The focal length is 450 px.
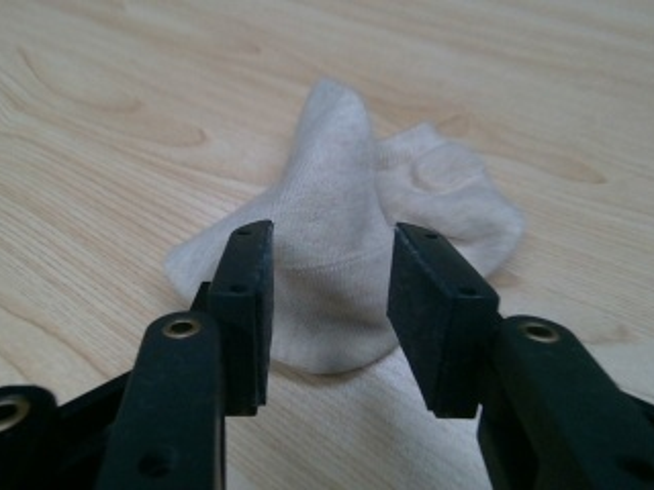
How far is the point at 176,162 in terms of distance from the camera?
182 millimetres

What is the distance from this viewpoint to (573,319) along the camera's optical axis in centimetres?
14.1

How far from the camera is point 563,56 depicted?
0.686 ft

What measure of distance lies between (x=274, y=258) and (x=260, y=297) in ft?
0.151

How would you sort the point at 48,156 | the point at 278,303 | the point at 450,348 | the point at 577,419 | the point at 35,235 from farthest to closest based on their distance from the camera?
the point at 48,156 > the point at 35,235 > the point at 278,303 > the point at 450,348 > the point at 577,419

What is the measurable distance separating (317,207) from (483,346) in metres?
0.063

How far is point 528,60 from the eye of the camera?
0.684 ft

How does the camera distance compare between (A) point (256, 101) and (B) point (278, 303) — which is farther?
(A) point (256, 101)

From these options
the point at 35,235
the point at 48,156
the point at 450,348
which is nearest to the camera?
the point at 450,348

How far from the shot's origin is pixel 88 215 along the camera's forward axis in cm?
16.8

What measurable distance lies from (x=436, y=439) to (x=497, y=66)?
16.6 cm

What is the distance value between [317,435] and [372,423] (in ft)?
0.052

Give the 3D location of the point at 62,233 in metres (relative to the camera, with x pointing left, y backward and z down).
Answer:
(0.102, -0.164, -0.004)

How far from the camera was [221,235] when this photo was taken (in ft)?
0.369

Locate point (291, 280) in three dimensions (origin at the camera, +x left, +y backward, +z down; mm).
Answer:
(10, -123, 10)

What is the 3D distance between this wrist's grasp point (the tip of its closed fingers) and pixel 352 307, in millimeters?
20

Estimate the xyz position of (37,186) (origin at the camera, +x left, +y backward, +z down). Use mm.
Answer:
(121, -177, -24)

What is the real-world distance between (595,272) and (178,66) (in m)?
0.200

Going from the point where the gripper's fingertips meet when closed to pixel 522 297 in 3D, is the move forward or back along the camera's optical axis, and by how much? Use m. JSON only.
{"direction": "forward", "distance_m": 0.033}

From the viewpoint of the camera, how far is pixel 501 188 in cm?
17.0

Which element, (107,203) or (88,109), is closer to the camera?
(107,203)

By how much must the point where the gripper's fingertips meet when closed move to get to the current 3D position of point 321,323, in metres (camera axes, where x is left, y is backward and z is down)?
(0.002, -0.016, 0.016)

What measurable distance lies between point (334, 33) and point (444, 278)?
0.187 meters

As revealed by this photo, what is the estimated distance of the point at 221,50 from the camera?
0.728ft

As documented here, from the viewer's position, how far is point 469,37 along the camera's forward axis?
21.9 cm

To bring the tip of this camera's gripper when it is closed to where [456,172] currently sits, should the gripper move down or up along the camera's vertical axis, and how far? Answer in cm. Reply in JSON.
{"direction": "up", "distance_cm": 3.3}

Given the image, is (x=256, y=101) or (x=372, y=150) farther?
(x=256, y=101)
